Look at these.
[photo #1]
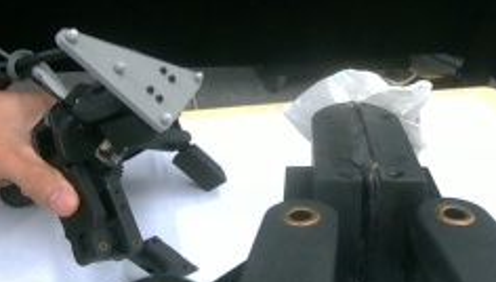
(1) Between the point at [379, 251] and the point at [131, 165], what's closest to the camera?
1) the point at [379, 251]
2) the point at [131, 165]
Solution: 1
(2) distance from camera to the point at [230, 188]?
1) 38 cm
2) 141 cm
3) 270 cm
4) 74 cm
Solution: 1
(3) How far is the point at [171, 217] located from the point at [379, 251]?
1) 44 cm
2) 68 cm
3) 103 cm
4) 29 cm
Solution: 4
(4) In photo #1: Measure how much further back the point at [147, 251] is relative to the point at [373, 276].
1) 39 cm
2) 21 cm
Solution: 2
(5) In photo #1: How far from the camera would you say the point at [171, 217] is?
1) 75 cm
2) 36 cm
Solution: 2
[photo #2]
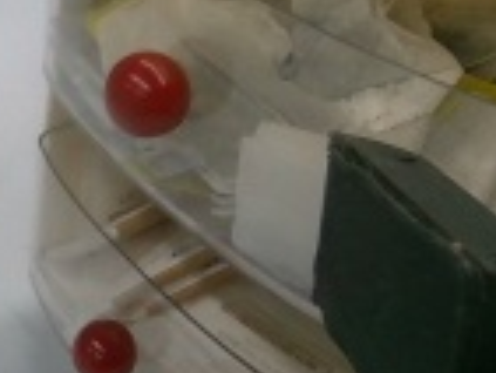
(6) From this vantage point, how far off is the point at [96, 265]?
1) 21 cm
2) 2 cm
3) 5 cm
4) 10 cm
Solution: 1
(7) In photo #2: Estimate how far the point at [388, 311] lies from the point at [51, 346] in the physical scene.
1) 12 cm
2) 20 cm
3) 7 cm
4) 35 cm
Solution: 2
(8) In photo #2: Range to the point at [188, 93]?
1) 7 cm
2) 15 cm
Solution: 2
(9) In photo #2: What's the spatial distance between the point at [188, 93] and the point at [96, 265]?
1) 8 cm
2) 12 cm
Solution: 1
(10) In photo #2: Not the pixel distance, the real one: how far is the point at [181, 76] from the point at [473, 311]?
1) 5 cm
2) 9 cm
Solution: 2
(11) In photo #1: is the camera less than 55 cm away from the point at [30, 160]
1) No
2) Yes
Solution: 2
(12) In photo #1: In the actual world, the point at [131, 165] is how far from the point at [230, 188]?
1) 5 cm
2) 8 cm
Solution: 2
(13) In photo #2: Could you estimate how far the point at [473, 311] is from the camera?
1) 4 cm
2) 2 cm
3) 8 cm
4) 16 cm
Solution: 3
